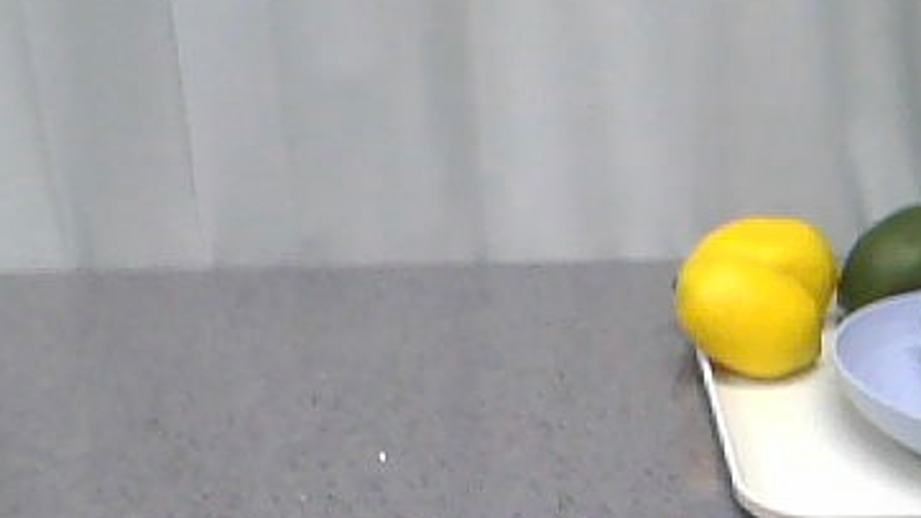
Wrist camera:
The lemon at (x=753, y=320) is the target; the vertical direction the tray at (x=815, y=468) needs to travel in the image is up.
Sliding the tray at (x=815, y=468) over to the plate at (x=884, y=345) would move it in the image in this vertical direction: up.
